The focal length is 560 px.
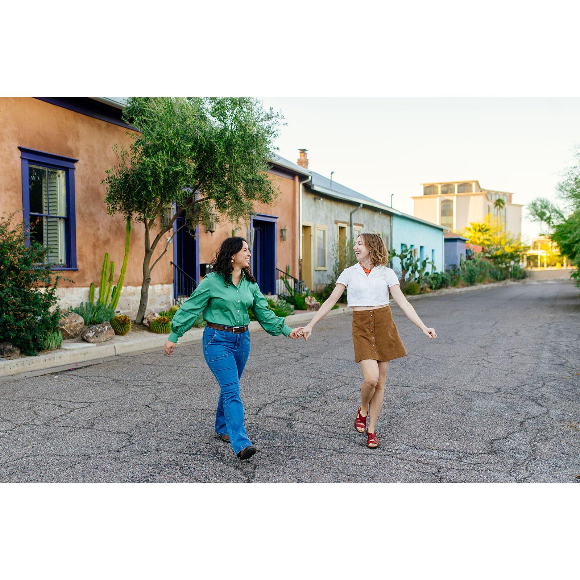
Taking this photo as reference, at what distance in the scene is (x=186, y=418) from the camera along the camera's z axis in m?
5.19

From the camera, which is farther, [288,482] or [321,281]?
[321,281]

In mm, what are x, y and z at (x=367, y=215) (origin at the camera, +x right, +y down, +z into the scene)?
(3483, -3336, 24953)

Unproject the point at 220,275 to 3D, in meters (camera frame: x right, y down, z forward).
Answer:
(-0.52, -0.11, 4.21)

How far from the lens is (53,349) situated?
838 cm

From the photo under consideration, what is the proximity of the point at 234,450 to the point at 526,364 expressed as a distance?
544 cm

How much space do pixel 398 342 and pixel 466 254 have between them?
4209cm

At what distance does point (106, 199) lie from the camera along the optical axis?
34.6 ft

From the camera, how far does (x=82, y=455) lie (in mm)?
4145

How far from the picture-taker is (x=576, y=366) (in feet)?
25.3

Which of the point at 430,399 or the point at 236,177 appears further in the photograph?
the point at 236,177

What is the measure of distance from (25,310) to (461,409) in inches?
233

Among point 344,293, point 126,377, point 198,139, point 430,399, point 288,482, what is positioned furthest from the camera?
point 344,293

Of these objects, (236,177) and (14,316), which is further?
(236,177)

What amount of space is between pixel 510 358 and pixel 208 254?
8.46 meters

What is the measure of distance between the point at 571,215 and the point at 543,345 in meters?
10.3

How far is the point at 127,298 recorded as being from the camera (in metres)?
11.8

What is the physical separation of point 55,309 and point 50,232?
1655 millimetres

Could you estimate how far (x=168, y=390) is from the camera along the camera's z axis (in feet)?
20.7

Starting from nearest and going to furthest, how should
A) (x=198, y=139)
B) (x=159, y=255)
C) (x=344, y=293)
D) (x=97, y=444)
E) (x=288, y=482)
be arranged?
(x=288, y=482) < (x=97, y=444) < (x=198, y=139) < (x=159, y=255) < (x=344, y=293)

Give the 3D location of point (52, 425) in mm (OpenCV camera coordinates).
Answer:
(-2123, 1209, 4977)

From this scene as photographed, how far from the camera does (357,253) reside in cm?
450

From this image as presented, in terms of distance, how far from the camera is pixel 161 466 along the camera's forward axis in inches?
154
